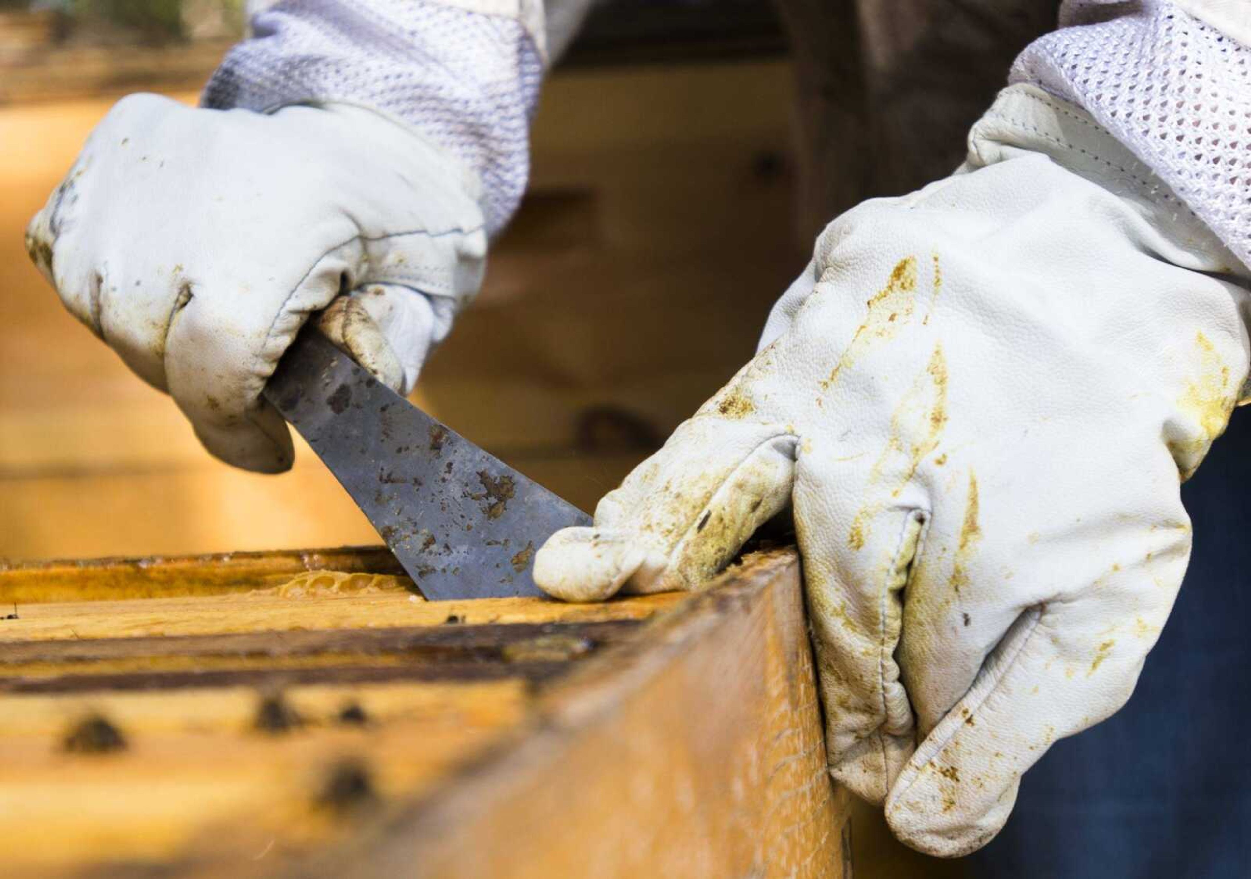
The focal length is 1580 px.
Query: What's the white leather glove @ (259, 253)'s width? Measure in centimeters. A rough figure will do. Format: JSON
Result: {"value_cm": 12}
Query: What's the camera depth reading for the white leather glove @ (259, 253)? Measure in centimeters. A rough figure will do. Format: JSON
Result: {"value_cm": 41}
